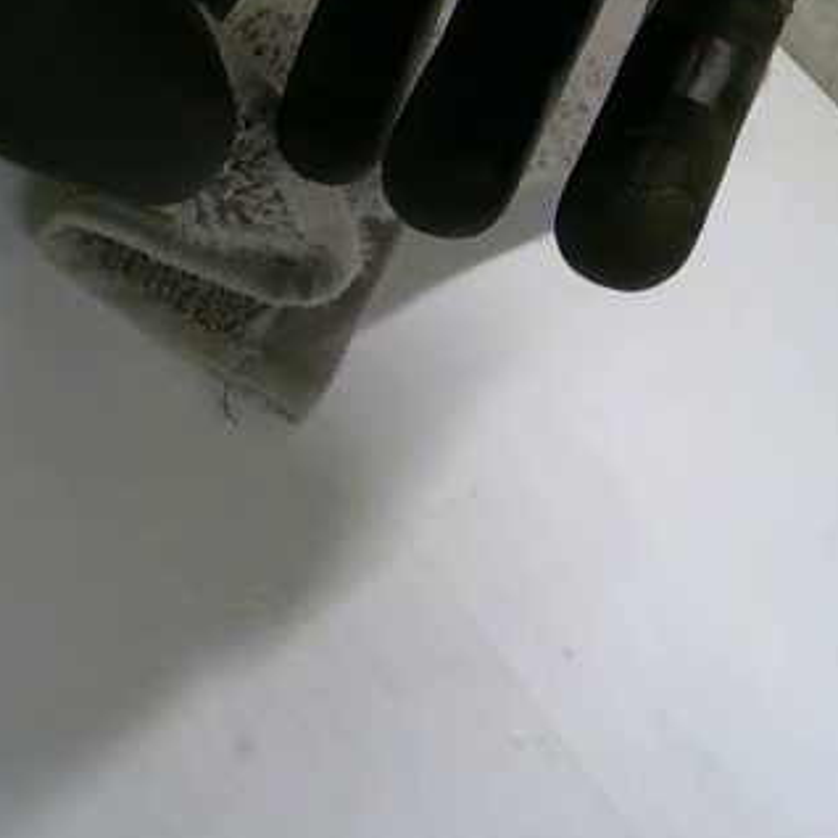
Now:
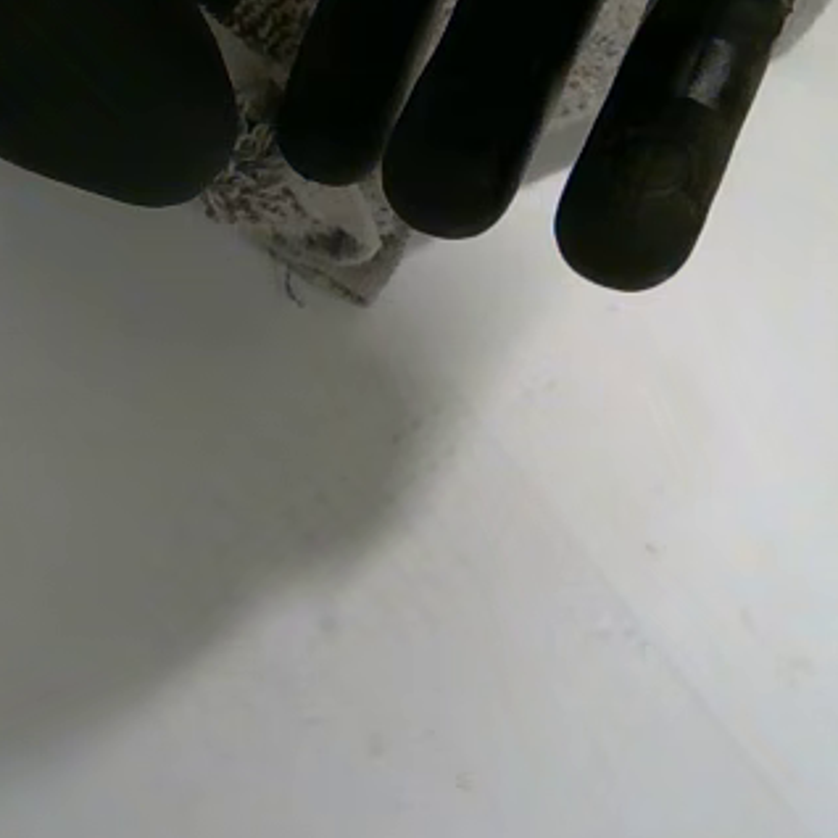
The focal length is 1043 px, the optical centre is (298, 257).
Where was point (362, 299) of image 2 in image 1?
[294, 416]
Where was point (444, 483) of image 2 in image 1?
[364, 596]
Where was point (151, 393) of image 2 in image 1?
[80, 519]
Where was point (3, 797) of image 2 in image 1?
out of view
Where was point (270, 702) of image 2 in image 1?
[183, 826]
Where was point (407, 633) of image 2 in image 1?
[321, 750]
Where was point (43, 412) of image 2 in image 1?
out of view
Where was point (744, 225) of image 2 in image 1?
[677, 315]
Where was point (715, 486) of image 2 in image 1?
[635, 585]
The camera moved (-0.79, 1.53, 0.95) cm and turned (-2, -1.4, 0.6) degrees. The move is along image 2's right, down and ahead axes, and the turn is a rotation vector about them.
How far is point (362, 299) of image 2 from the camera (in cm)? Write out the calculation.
Same point in image 1: (294, 416)
Lens distortion: small
With the camera's turn undone = (294, 416) rotated by (2, 1.4, -0.6) degrees = (321, 379)
Shift in y = 379 − 299 = 80 px
Pixels from centre = 379 − 257 = 122 px
Depth = (focal length × move down − pixels from centre × move ahead) / shift = (1043 × 1.53 − 122 × 0.95) / 80 = (1595.79 − 115.9) / 80 = 1479.89 / 80 = 18.5 cm
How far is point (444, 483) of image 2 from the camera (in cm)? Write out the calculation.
Same point in image 1: (364, 596)
Lens distortion: small
With the camera's turn undone = (364, 596) rotated by (2, 1.4, -0.6) degrees = (392, 556)
Shift in y = 556 − 483 = 73 px
Pixels from centre = 556 − 257 = 299 px
Depth = (focal length × move down − pixels from centre × move ahead) / shift = (1043 × 1.53 − 299 × 0.95) / 73 = (1595.79 − 284.05) / 73 = 1311.74 / 73 = 18.0 cm
